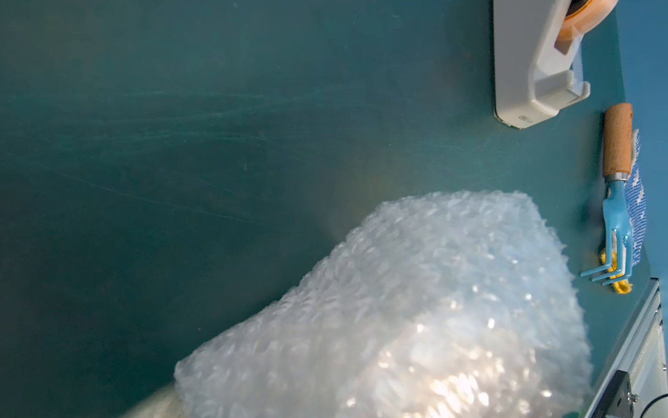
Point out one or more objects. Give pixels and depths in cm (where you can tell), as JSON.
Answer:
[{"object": "blue hand rake", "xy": [616, 198], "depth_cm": 33.8}, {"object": "bubble wrap", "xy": [412, 337]}, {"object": "cream tape dispenser", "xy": [542, 43], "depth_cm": 21.9}]

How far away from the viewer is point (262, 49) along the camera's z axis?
130mm

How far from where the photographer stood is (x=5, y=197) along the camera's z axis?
80 millimetres

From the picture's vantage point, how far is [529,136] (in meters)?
0.27

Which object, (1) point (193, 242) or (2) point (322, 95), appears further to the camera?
(2) point (322, 95)

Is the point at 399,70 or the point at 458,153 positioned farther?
the point at 458,153

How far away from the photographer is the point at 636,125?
435mm

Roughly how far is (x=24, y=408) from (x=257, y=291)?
0.08 metres

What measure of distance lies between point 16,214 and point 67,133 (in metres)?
0.03

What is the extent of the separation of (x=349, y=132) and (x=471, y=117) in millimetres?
110

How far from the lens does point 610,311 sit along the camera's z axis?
38.3 centimetres

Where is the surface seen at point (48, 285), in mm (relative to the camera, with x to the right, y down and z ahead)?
(-92, 23, 84)

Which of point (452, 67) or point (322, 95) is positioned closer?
point (322, 95)

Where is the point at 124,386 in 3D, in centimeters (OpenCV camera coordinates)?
(-7.5, 5.9, 9.3)

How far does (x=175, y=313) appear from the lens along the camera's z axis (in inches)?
4.11

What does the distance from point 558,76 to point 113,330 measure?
29.2cm

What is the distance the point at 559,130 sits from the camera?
0.989ft

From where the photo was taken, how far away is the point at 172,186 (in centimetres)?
10.6
